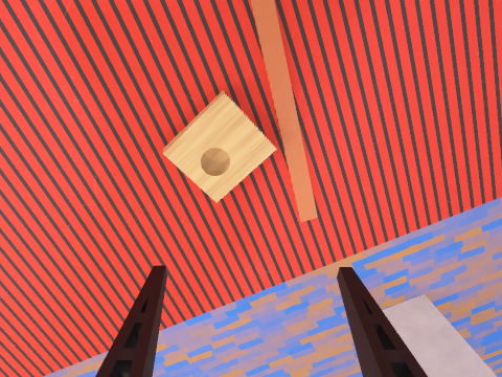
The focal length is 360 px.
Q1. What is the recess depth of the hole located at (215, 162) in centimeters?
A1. 0.9 centimeters.

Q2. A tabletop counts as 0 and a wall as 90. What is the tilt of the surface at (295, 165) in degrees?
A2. 1°.

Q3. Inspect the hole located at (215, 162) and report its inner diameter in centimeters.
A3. 2.4 centimeters.

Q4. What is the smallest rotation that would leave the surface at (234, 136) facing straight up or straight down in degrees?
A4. 0°.

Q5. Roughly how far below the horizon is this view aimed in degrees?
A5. 64°.

